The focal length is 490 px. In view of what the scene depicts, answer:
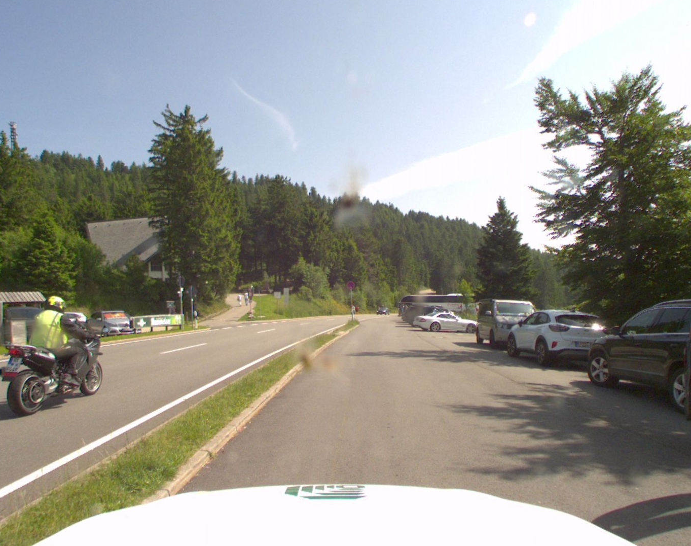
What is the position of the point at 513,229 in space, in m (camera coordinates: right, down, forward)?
(15.15, -3.79, 46.04)

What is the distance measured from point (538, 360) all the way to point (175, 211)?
4245 cm

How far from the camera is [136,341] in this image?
1973cm

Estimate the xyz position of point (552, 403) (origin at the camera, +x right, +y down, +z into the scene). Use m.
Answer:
(3.08, 1.94, 7.47)

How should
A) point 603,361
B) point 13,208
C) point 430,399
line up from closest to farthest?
point 430,399
point 603,361
point 13,208

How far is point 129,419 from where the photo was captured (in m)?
6.29

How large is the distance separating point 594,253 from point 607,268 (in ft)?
2.75

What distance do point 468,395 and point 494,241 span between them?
40.1 meters

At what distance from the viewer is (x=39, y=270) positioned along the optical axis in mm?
39009

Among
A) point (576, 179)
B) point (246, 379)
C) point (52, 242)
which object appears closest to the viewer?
point (246, 379)

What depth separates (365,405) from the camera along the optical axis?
24.2ft

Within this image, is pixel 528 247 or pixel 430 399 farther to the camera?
pixel 528 247

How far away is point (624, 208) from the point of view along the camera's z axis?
663 inches

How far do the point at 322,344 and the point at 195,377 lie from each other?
7.95 metres

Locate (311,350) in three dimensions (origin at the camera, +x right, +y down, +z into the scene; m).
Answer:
(-1.08, 2.32, 14.75)

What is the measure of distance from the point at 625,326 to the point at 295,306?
5686cm

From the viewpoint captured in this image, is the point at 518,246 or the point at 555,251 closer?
the point at 555,251

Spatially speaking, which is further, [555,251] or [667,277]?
[555,251]

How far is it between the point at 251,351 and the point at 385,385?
7389 mm

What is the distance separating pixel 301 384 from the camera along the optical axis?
9141 millimetres

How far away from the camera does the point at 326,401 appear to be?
24.9 ft

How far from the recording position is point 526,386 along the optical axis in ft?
29.7

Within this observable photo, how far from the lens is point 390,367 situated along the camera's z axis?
38.8 feet
